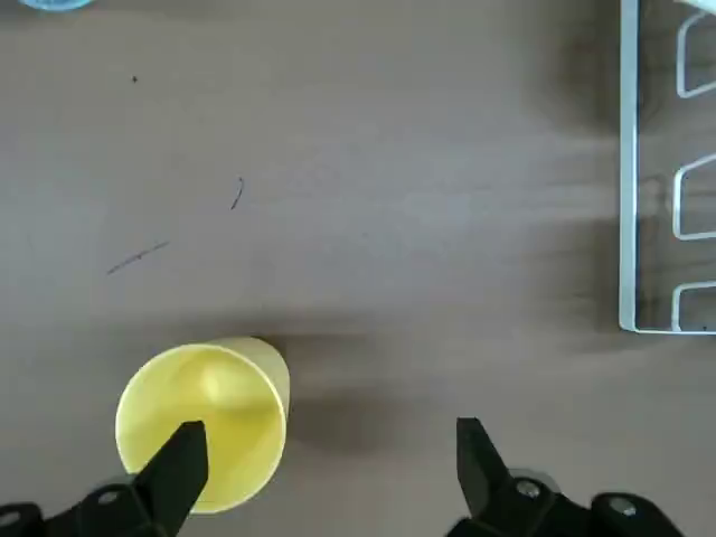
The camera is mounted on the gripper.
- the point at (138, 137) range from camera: 27 centimetres.
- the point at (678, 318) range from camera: 27 centimetres.
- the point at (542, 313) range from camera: 27 centimetres.
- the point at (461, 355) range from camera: 27 centimetres.
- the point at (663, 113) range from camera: 27 centimetres.
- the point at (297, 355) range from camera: 27 centimetres.
